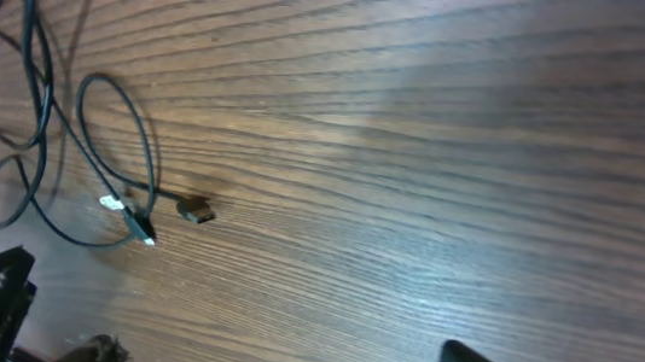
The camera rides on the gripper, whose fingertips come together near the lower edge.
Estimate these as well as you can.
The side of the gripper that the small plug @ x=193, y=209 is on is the left.
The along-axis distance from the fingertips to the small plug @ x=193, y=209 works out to 14 centimeters.
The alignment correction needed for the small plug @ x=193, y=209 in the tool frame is 6 centimeters to the left and 2 centimeters down.
